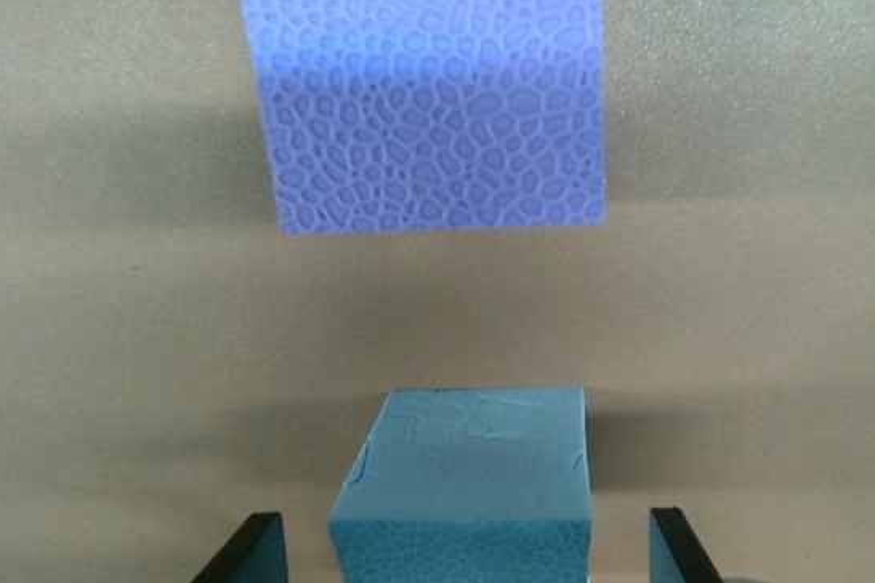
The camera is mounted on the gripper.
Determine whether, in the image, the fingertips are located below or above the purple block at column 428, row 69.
below
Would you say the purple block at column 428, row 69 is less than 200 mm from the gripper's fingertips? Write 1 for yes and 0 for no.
1
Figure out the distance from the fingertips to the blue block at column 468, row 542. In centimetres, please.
3.4 cm
